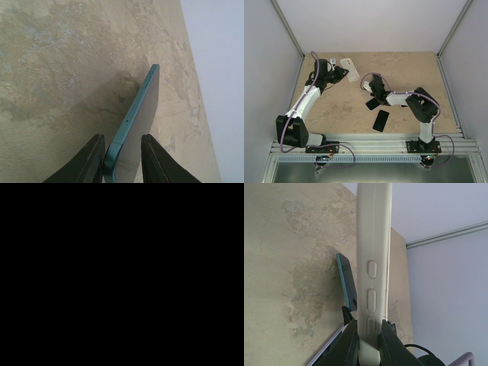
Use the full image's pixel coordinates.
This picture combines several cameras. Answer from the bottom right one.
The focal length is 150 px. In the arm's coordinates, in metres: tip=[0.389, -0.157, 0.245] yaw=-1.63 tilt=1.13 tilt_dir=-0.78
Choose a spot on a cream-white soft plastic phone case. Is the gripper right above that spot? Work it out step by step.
Cream-white soft plastic phone case: pixel (372, 259)
Going straight down, the gripper lands at: (247, 324)
Gap right in the picture ~ -0.039 m (measured in the arm's xy plane; from this camera angle, the point appears right of the landing spot)
Gap up in the picture ~ 0.026 m
Picture right, in the arm's axes = (cos(yaw), sin(yaw)) = (cos(-1.63), sin(-1.63)) = (-0.059, -0.998)
Picture up, in the arm's axes = (-sin(yaw), cos(yaw)) = (0.998, -0.059)
Move = gap right * picture right + gap up * picture up = -0.039 * (-0.059, -0.998) + 0.026 * (0.998, -0.059) = (0.028, 0.037) m
Target = tip + move = (0.389, -0.157) + (0.028, 0.037) = (0.417, -0.120) m
Distance to move = sqrt(0.028**2 + 0.037**2) = 0.046 m
Lined up (within 0.02 m)? 0.046 >= 0.02, so no
